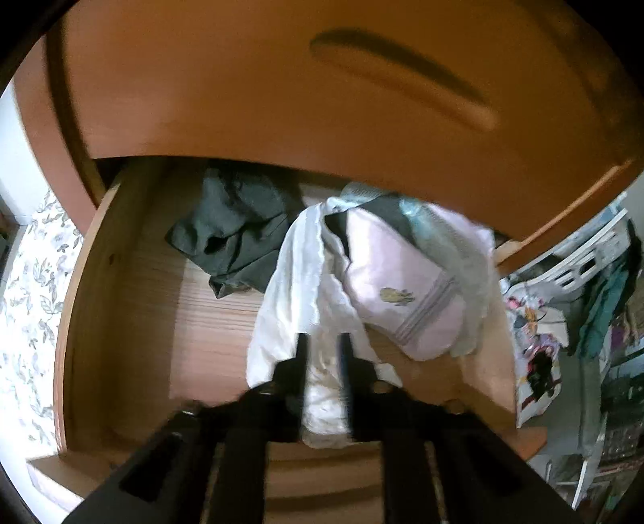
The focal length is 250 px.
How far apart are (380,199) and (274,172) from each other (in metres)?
0.114

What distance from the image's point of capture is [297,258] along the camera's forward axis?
0.550 feet

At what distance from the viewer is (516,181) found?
0.407 ft

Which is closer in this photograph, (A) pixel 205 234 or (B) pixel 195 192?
(A) pixel 205 234

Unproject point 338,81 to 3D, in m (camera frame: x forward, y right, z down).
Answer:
(0.082, 0.008, -0.085)

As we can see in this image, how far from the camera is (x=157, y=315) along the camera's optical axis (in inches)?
6.42

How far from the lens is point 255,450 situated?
0.179ft

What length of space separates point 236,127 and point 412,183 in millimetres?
107

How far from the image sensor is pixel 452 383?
217 millimetres

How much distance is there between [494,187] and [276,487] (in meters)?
0.268

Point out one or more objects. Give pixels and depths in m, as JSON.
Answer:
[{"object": "white lacy garment", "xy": [306, 290], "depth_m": 0.154}, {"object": "open wooden drawer", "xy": [121, 331], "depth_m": 0.144}]

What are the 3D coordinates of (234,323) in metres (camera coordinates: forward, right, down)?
(0.183, -0.067, 0.036)

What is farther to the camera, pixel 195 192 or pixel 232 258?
pixel 195 192

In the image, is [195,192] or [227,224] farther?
[195,192]

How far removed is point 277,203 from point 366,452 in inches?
9.18

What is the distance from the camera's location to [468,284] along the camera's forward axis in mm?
165

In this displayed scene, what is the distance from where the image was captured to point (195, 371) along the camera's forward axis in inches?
6.21

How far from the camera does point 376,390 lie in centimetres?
8.1
